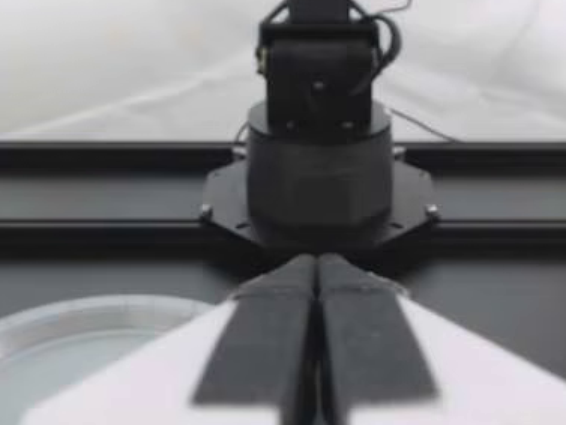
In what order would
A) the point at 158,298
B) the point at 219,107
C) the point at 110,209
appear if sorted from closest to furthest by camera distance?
the point at 158,298 → the point at 110,209 → the point at 219,107

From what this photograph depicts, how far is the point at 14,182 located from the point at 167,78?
20.2cm

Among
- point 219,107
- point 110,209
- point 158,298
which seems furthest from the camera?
point 219,107

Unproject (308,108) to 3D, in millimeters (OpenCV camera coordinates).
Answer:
(18, -72, 668)

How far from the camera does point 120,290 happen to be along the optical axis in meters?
0.726

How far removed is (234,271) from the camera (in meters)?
0.744

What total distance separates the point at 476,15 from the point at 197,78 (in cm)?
29.9

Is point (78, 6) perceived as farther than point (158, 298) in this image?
Yes

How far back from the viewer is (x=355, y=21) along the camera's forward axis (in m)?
0.642

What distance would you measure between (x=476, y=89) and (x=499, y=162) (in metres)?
0.134

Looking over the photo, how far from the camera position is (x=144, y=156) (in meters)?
0.934

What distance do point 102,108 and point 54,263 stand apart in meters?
0.294

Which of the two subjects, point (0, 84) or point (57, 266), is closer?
point (57, 266)

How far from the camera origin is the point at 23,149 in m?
0.936

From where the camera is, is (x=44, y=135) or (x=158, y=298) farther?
(x=44, y=135)

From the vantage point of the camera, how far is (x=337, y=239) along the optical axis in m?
0.711

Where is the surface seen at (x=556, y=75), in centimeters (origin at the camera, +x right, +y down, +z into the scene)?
(28.8, -14.4, 100.2)

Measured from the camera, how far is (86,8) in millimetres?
973

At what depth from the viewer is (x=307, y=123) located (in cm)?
67.9

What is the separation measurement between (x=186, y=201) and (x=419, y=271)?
23.2cm

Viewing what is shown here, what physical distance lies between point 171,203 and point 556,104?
0.431 metres

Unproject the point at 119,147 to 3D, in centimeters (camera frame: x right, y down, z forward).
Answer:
(-15.7, -6.2, 93.2)

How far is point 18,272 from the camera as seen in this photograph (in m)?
0.753
